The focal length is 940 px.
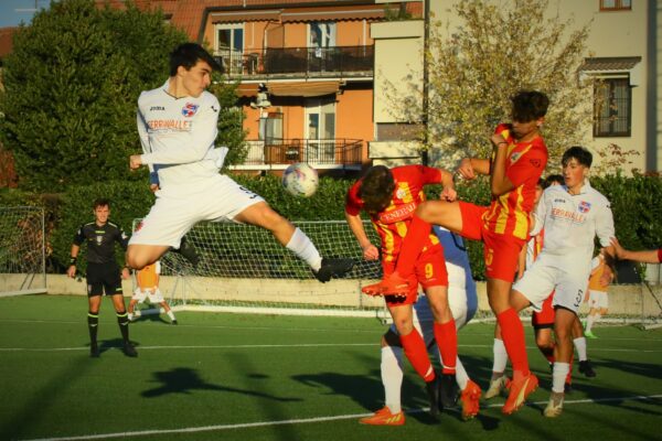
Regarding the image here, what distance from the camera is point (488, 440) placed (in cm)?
742

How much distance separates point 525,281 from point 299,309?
13.5 meters

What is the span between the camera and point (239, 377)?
438 inches

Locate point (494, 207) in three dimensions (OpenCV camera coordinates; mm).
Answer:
(1426, -110, 8148)

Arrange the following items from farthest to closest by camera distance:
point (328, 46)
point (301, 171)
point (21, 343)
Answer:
point (328, 46), point (21, 343), point (301, 171)

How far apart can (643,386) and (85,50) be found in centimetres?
2807

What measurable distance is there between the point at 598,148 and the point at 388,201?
81.8ft

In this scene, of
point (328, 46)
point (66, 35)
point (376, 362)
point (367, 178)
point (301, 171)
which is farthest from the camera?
point (328, 46)

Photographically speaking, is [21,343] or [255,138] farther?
[255,138]

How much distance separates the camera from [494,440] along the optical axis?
24.3 feet

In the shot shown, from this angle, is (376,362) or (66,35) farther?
(66,35)

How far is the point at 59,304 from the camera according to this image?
24.3m

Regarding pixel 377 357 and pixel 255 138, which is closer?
pixel 377 357

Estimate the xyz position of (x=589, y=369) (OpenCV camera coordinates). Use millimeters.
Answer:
(3215, 1858, 11633)

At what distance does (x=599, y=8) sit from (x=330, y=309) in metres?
15.6

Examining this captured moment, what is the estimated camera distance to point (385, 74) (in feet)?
114

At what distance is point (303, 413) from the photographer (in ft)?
28.0

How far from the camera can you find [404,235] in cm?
830

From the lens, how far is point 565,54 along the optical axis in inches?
1137

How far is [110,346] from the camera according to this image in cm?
1498

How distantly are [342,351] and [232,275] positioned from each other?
34.5 ft

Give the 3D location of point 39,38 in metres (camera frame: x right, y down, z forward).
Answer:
(-10.71, -6.70, 34.34)

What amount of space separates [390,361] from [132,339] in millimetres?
9281
